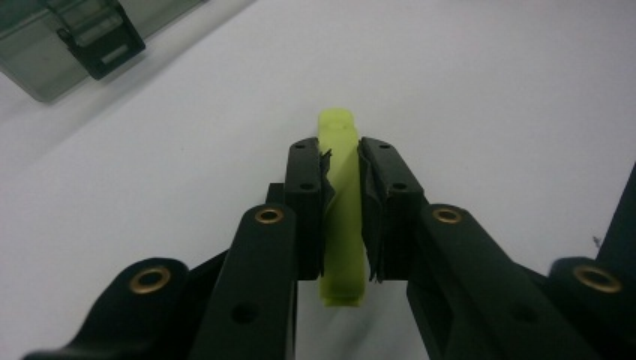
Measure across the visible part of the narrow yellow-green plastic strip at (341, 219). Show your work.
Physical size ~ 6.9 cm
Endpoints: (340, 108), (343, 305)
Size in pixels = sqrt((343 - 340)**2 + (305 - 108)**2) = 197 px
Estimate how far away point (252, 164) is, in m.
0.128
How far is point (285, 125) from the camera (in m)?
0.137
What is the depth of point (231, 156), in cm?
13.1
